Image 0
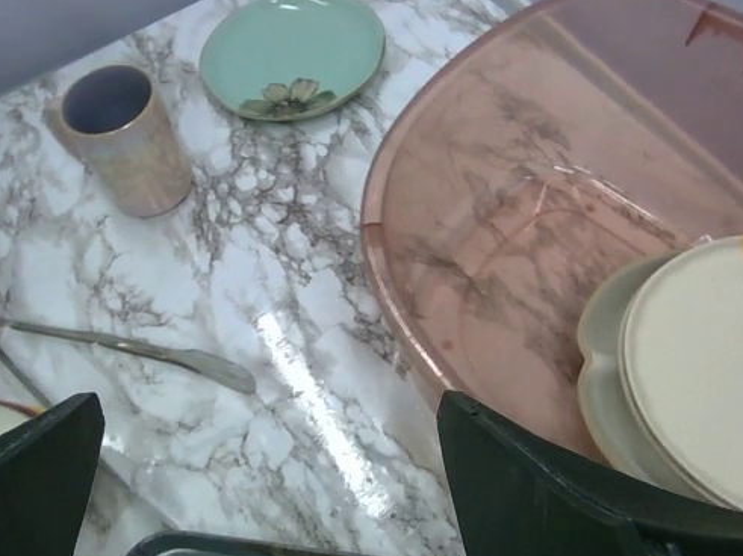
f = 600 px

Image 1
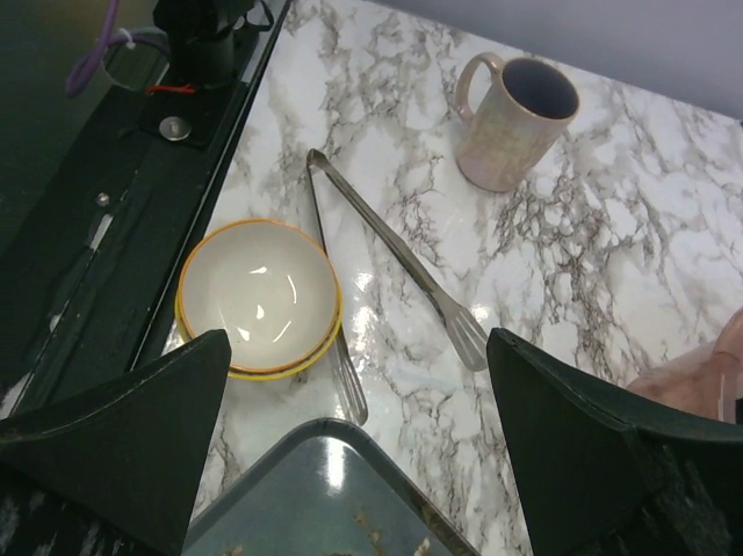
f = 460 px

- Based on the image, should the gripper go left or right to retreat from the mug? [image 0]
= right
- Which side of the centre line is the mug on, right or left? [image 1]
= right
